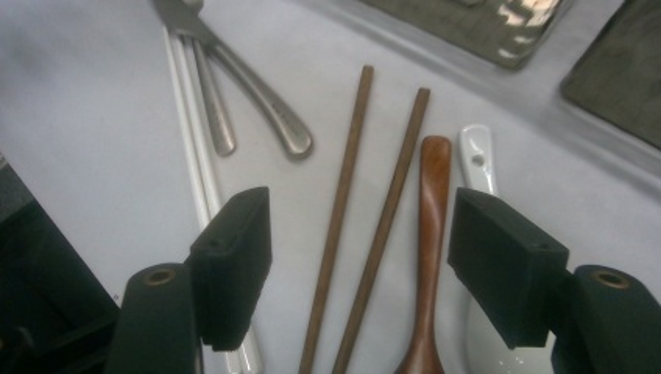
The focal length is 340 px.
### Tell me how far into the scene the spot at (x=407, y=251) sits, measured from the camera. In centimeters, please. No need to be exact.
17cm or so.

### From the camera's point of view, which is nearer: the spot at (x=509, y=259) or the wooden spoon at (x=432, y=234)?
Going with the spot at (x=509, y=259).

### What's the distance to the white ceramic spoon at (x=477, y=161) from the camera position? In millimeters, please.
About 185mm from the camera.

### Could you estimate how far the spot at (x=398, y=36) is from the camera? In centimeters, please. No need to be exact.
Its depth is about 23cm.

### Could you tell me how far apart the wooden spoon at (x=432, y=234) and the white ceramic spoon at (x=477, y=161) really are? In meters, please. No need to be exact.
0.05m

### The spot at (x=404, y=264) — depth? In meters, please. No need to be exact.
0.17m from the camera.

